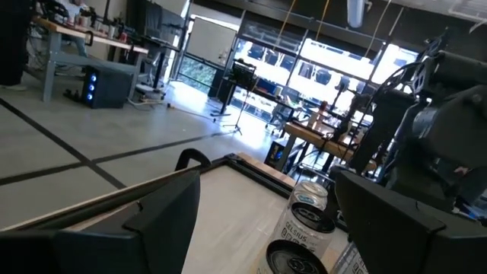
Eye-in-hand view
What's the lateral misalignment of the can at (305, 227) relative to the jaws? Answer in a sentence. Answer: The lateral shift required before the jaws line up with the can at (305, 227) is 2.1 inches right.
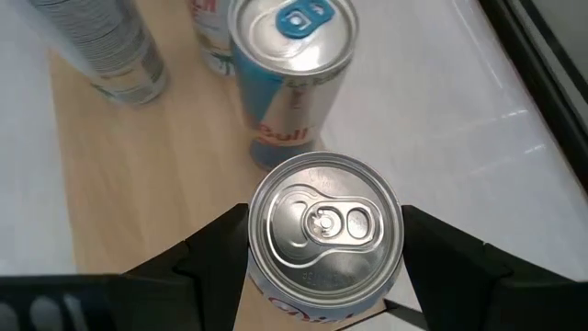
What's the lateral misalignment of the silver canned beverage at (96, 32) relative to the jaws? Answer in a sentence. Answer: The lateral shift required before the jaws line up with the silver canned beverage at (96, 32) is 4.9 inches left.
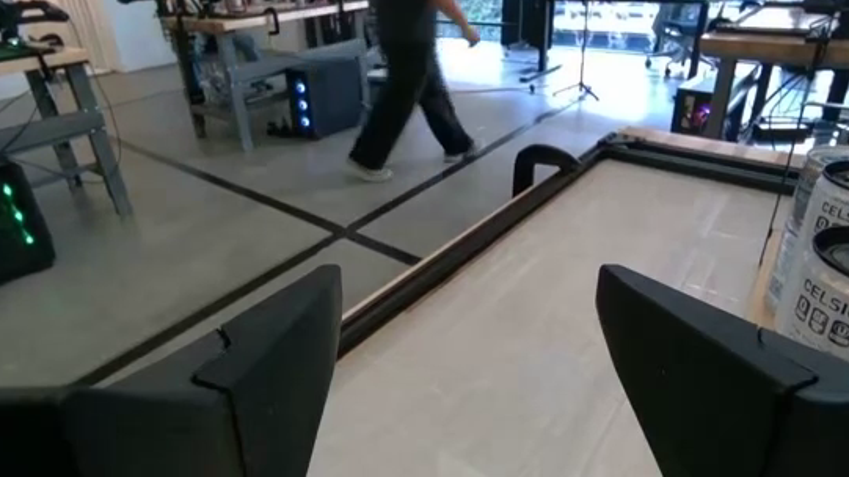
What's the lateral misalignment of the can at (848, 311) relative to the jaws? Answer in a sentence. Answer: The lateral shift required before the jaws line up with the can at (848, 311) is 6.4 inches right.
